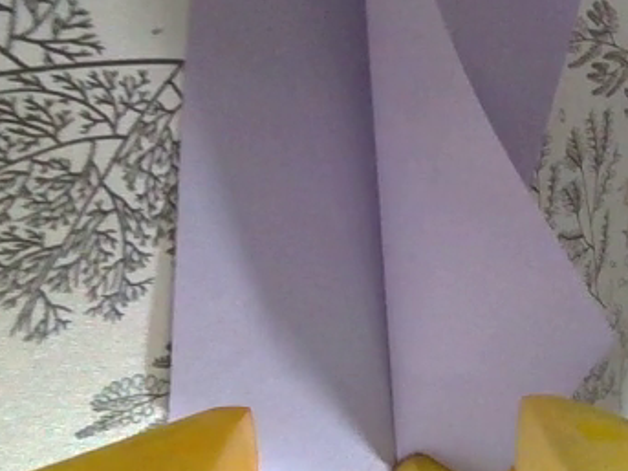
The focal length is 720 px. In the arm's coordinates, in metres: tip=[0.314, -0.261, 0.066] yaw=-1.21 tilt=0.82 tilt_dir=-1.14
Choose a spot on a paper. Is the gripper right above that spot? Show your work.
Paper: pixel (350, 186)
Going straight down, the gripper lands at: (179, 296)
Error right in the image ~ 0.041 m
Error up in the image ~ 0.008 m
Image right, in the arm's axes = (cos(yaw), sin(yaw)) = (cos(-1.21), sin(-1.21)) = (0.353, -0.936)
Image up, in the arm's axes = (-sin(yaw), cos(yaw)) = (0.936, 0.353)
Move = error right * image right + error up * image up = 0.041 * (0.353, -0.936) + 0.008 * (0.936, 0.353) = (0.022, -0.036) m
Target = tip + move = (0.314, -0.261) + (0.022, -0.036) = (0.336, -0.297) m
Length of the move = sqrt(0.022**2 + (-0.036)**2) = 0.042 m
Lined up (within 0.02 m)? 0.042 >= 0.02, so no
